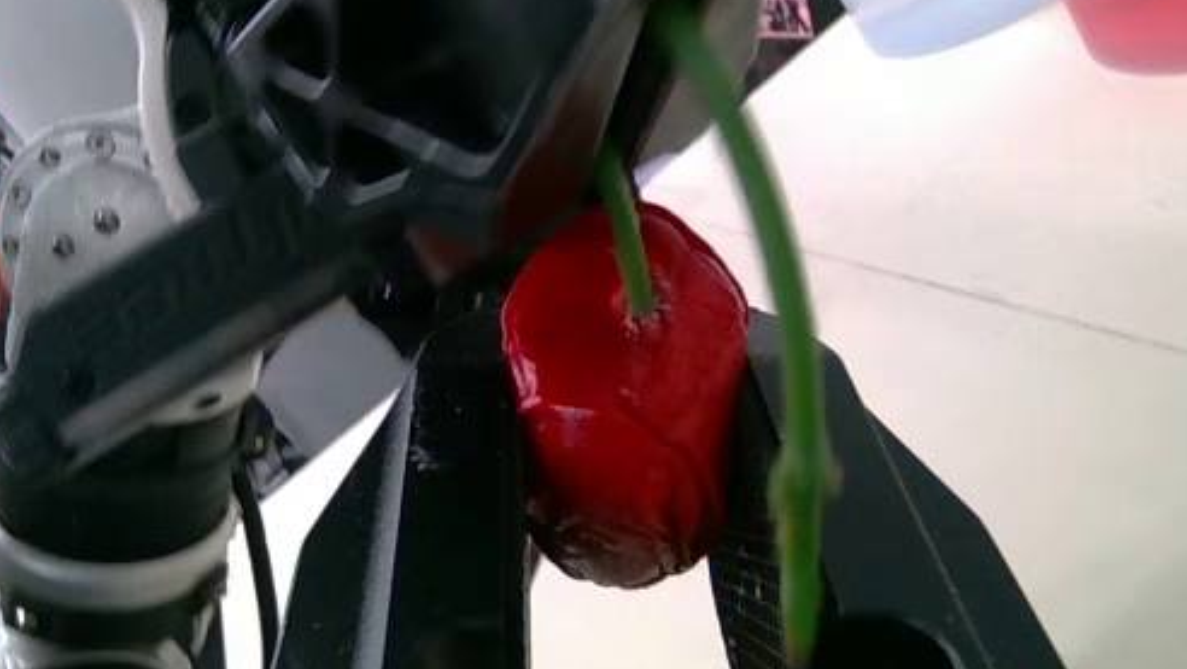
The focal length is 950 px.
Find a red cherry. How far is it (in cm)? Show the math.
Position in the image: (626, 394)
Edge pixels: (517, 394), (737, 394)
Size in the image = 737 - 517 = 220 px
True size ~ 1.6 cm
Depth = focal length * true size / size in the image = 950 * 1.6 / 220 = 6.9 cm
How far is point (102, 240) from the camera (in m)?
0.200
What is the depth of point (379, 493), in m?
0.063
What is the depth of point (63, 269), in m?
0.201
